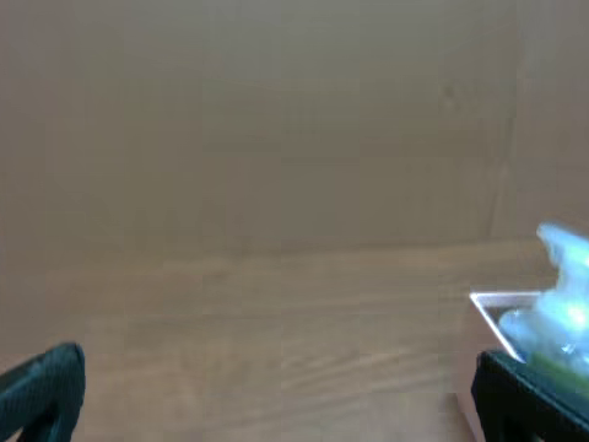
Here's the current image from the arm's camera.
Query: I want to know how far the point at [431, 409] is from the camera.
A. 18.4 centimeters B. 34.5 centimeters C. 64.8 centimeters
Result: B
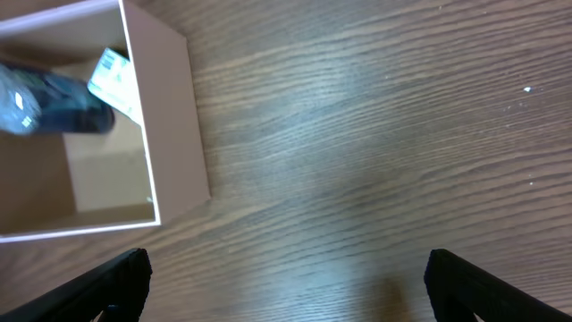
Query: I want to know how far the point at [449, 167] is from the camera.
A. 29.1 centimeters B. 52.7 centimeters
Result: A
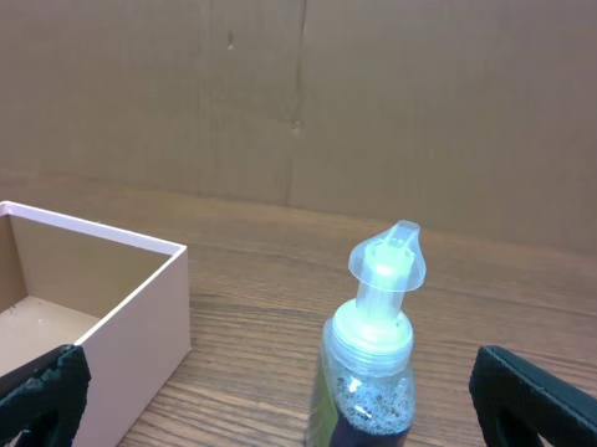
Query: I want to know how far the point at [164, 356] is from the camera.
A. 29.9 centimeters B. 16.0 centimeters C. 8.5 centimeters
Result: A
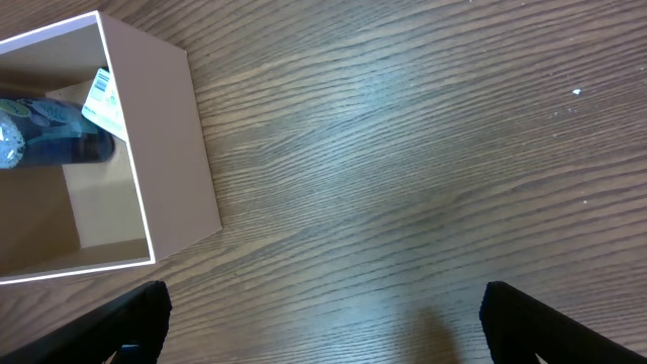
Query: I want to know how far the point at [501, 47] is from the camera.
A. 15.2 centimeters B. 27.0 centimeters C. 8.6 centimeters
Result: B
